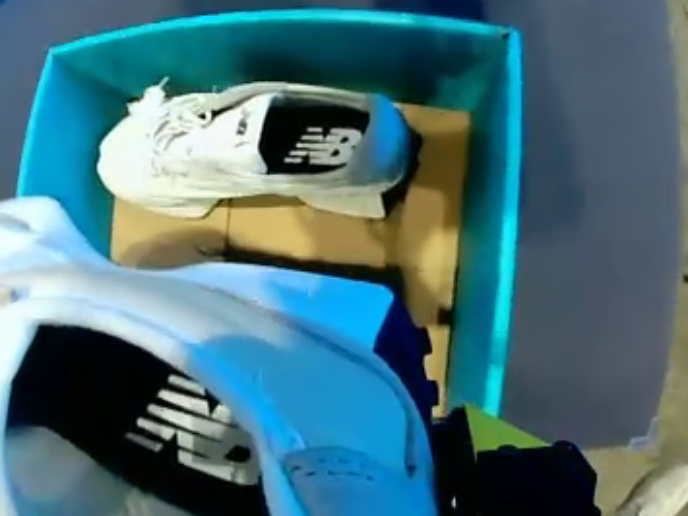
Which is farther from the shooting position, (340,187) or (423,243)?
(423,243)

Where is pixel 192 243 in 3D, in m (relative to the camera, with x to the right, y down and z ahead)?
(-0.147, -0.013, 0.378)

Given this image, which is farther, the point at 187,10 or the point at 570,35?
the point at 187,10

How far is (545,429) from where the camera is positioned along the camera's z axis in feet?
1.12

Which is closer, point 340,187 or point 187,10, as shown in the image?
point 340,187

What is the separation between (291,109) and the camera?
1.009 feet

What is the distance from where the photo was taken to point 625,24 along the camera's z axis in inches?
12.50

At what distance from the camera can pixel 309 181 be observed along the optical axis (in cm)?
26.7

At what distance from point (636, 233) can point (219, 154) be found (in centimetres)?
37.5

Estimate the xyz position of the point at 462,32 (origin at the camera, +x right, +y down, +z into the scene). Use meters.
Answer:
(0.065, -0.136, 0.211)

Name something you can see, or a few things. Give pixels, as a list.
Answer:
- blue shoebox [481, 222]
- white shoe [163, 437]

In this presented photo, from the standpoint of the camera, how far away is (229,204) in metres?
0.37

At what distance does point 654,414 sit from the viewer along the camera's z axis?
12.79 inches

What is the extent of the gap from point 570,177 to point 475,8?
196 millimetres

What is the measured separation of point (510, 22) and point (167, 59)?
32.3 cm

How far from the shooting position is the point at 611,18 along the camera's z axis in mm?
320

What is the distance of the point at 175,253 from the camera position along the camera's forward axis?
15.00 inches

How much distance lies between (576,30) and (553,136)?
0.13 meters
